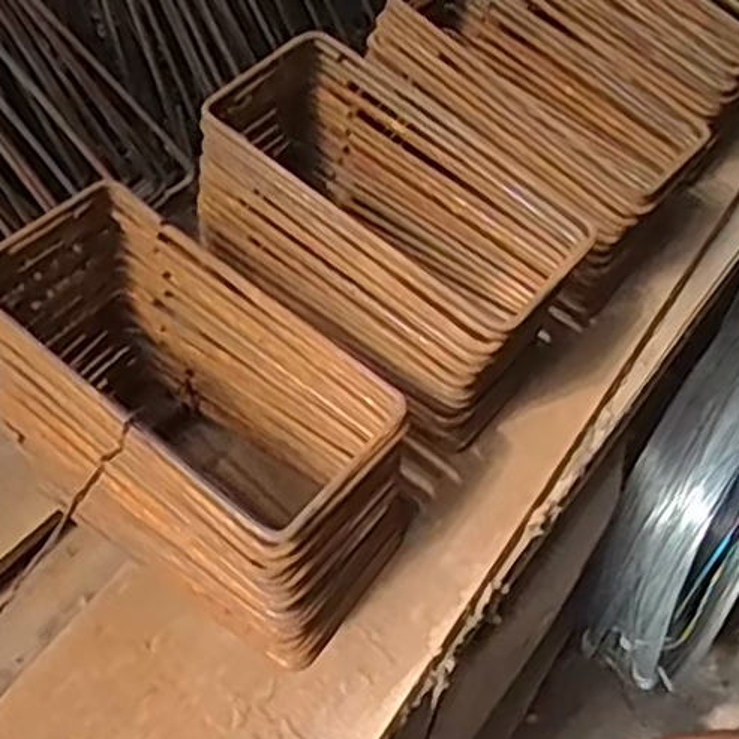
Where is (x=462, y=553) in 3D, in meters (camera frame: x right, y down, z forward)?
(0.049, 0.098, 0.503)

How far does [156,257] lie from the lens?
0.48m

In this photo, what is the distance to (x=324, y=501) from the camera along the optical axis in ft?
1.25

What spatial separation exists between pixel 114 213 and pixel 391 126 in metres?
0.17

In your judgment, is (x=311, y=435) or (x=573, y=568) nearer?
(x=311, y=435)

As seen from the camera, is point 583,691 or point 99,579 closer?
point 99,579

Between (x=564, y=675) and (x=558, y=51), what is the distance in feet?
3.55

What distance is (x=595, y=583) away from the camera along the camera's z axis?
3.062 feet

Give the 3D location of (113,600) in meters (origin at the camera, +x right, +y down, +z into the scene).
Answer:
(-0.133, 0.119, 0.486)

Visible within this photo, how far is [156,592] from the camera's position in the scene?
19.15 inches

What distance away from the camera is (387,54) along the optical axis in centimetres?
56.0

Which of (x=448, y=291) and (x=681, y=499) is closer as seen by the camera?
(x=448, y=291)

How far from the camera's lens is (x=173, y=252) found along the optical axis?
0.47 meters

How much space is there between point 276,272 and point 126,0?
9.23 inches

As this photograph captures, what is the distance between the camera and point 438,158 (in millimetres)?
530

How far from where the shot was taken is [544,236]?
0.52 meters

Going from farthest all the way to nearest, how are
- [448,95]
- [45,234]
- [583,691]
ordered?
[583,691] > [448,95] > [45,234]

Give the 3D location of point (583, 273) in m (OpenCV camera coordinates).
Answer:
(0.131, -0.059, 0.575)

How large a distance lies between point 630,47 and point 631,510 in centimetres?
47.2

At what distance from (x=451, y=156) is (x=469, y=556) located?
0.726 ft

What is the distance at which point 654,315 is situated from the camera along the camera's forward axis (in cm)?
62.4

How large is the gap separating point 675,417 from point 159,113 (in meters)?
0.53

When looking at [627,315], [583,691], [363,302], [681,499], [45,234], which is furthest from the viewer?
[583,691]
